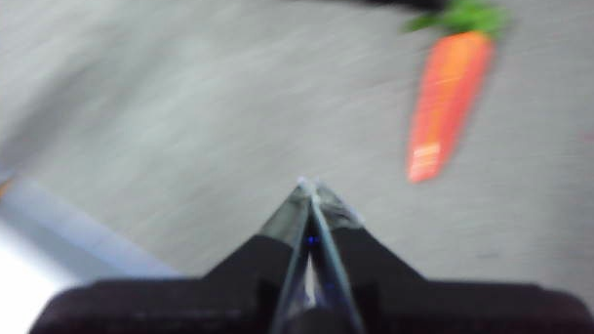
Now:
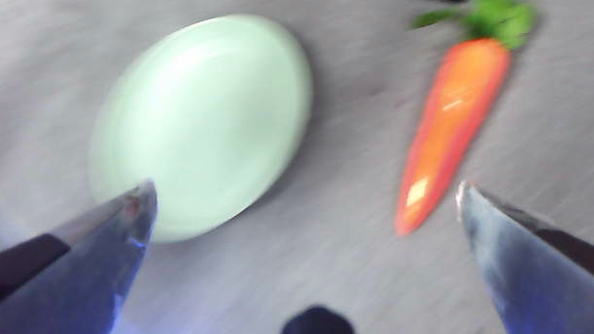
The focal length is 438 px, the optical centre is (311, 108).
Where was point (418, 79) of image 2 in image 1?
[413, 71]
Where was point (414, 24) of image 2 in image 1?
[404, 30]
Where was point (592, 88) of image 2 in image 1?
[551, 68]
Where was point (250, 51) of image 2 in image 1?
[266, 59]
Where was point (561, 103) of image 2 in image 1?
[528, 80]
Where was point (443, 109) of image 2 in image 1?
[441, 86]
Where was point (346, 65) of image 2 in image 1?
[351, 65]
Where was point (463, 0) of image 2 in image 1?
[444, 10]
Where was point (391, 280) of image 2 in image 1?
[405, 227]
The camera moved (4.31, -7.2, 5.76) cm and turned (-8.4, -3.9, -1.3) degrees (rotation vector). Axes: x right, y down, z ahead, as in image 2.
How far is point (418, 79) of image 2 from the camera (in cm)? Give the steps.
Match in image 1: (413, 71)
Lens distortion: small
Without the rotation = (413, 71) rotated by (8.4, 3.9, 1.3) degrees = (449, 6)
Shift in y = 6 - 79 = -73 px
Pixels from centre = 6 - 108 = -102 px
Depth = (focal length * move down - pixels from centre * move ahead) / shift = (438 * (-7.2) - (-102) * 5.76) / (-73) = (-3153.6 - (-587.52)) / (-73) = -2566.08 / (-73) = 35.2 cm
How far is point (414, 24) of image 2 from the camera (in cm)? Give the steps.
Match in image 1: (404, 30)
Lens distortion: small
Without the rotation = (404, 30) rotated by (8.4, 3.9, 1.3) degrees = (443, -38)
Shift in y = -38 - 24 = -62 px
Pixels from centre = -38 - 108 = -146 px
Depth = (focal length * move down - pixels from centre * move ahead) / shift = (438 * (-7.2) - (-146) * 5.76) / (-62) = (-3153.6 - (-840.96)) / (-62) = -2312.64 / (-62) = 37.3 cm
